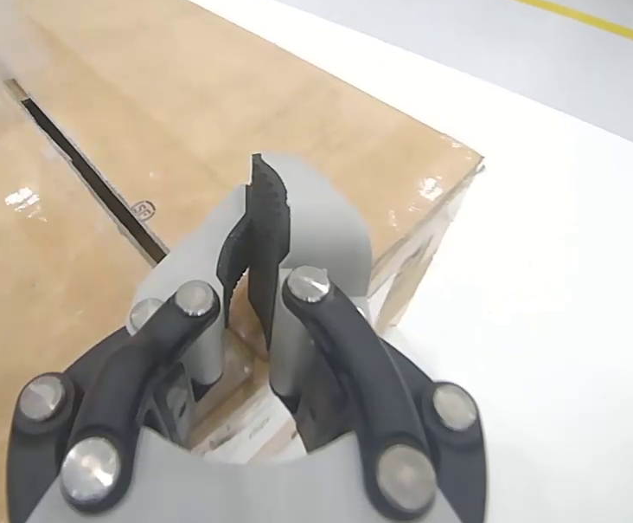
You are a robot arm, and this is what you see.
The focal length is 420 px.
Of the two, pixel (471,353) and pixel (214,416), the farther is pixel (471,353).
Of pixel (52,456) and pixel (516,29), the camera is closer to pixel (52,456).
Comparing how far pixel (272,106) and pixel (523,61) are from the camera, the farther is pixel (523,61).
Pixel (545,481) appears at a camera distance of 263 millimetres.
Between pixel (52,456) and pixel (471,353), the distance is 277 millimetres.
